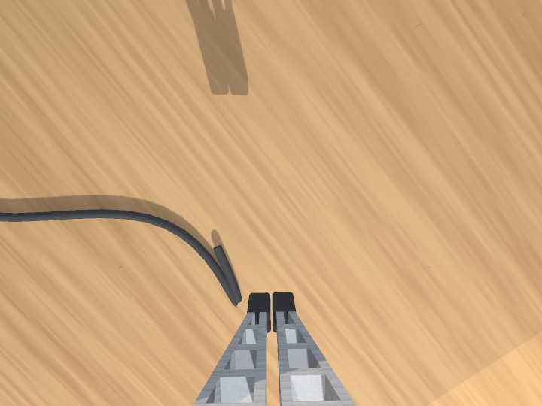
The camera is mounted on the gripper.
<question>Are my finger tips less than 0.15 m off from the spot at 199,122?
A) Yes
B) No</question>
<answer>A) Yes</answer>
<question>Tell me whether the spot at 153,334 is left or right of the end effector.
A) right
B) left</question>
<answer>B) left</answer>
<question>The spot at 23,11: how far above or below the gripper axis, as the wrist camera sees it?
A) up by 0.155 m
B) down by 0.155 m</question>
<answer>A) up by 0.155 m</answer>
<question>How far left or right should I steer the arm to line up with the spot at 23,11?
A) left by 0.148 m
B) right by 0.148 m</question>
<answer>A) left by 0.148 m</answer>
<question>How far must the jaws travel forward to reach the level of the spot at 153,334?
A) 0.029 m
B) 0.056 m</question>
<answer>B) 0.056 m</answer>
